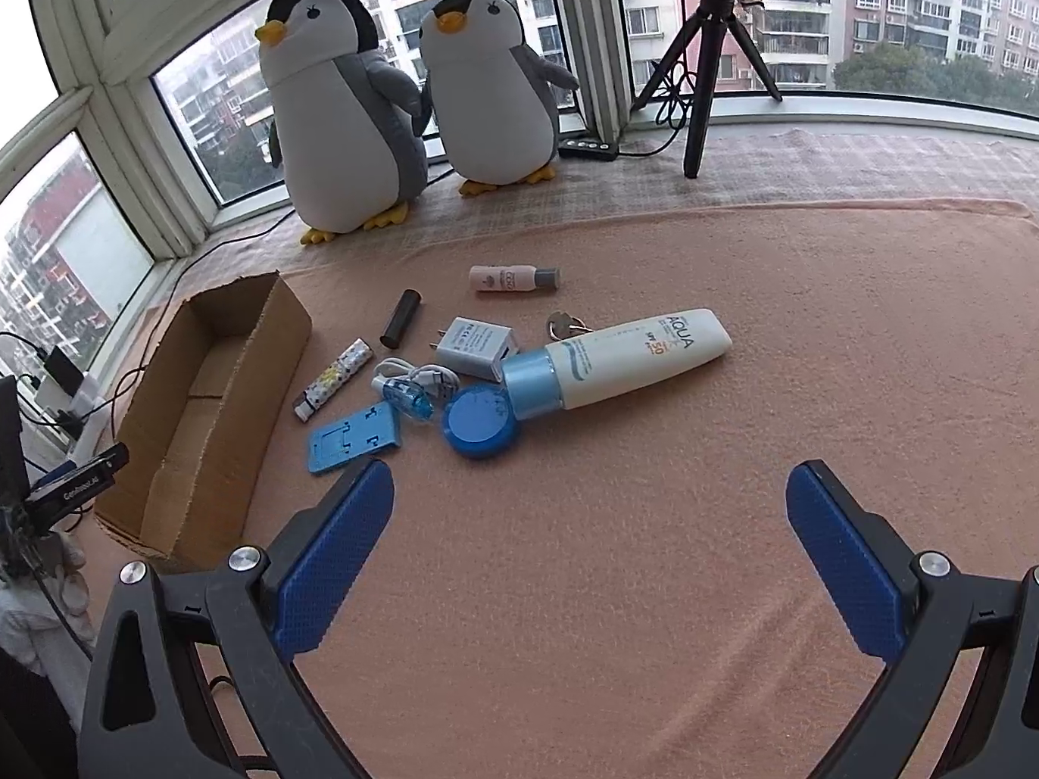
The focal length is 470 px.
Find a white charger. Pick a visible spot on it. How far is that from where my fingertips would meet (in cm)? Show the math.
Where the fingertips would meet: pixel (590, 454), depth ≈ 12.9 cm
White charger: pixel (473, 347), depth ≈ 30.6 cm
Ahead = object depth - fingertip depth = 30.6 - 12.9 = 17.7 cm
Right of the fingertips ≈ -7.7 cm
Down from the fingertips ≈ -2.1 cm
Straight-line distance = sqrt(ahead^2 + right^2 + down^2) = sqrt(17.7^2 + (-7.7)^2 + (-2.1)^2) = 19.4 cm
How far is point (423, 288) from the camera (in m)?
0.39
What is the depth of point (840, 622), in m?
0.18
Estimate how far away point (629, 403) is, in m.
0.29
